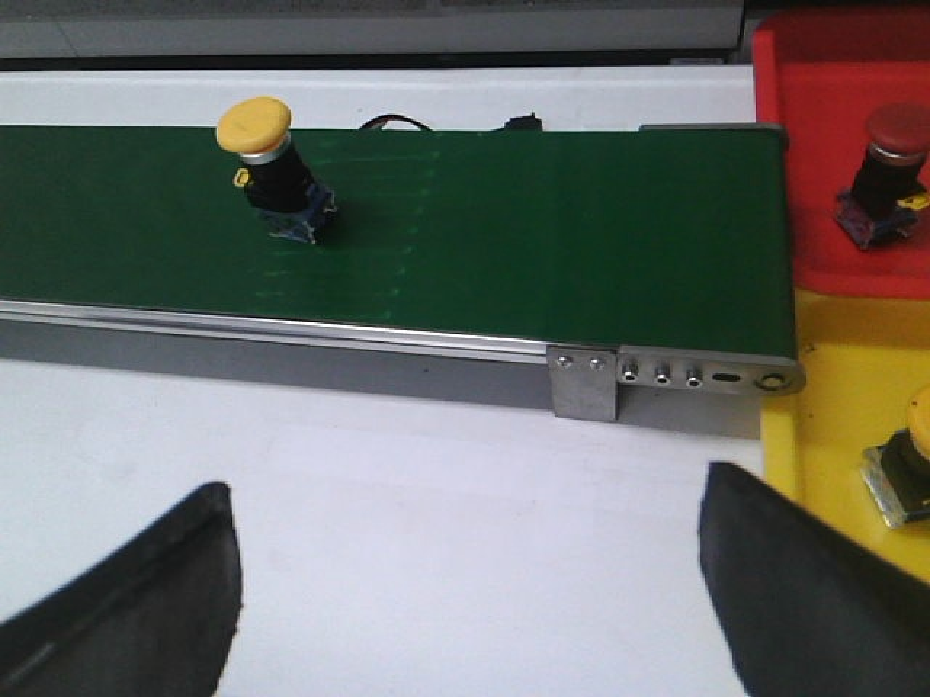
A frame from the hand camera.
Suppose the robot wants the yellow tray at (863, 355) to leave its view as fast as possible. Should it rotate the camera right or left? left
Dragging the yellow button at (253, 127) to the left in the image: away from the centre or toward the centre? away from the centre
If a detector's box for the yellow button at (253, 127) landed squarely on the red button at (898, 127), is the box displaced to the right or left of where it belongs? right
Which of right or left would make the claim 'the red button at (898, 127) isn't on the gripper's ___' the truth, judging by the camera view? left
